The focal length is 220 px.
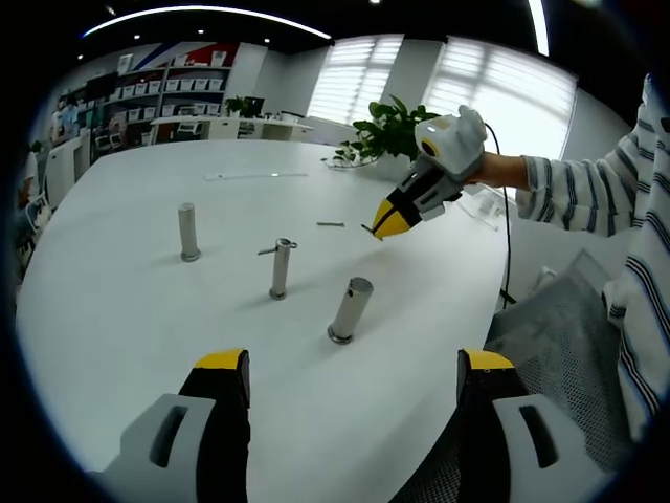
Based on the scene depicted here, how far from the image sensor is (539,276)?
4.094 feet

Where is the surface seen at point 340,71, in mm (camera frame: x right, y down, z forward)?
(-151, -3160, 2839)

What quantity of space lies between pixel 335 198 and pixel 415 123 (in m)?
0.570

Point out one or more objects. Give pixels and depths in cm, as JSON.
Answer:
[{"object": "potted plant", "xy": [392, 119], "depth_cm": 76.0}]

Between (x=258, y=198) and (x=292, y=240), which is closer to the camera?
(x=292, y=240)

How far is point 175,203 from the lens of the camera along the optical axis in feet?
0.952

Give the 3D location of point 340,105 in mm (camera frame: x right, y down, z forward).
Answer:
(-144, -2467, 3037)

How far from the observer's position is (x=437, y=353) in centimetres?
21.0

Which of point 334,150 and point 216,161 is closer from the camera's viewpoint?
point 216,161

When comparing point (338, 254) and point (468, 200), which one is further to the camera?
point (468, 200)

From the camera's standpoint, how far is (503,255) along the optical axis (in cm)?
58.3

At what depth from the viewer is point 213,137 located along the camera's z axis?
2076mm

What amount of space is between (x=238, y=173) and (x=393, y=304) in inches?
18.61

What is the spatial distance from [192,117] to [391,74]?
2773mm

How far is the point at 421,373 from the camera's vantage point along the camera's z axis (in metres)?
0.184

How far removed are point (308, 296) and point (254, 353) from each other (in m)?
0.089

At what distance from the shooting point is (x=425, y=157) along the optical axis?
0.262 meters

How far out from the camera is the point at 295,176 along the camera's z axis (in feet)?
1.839
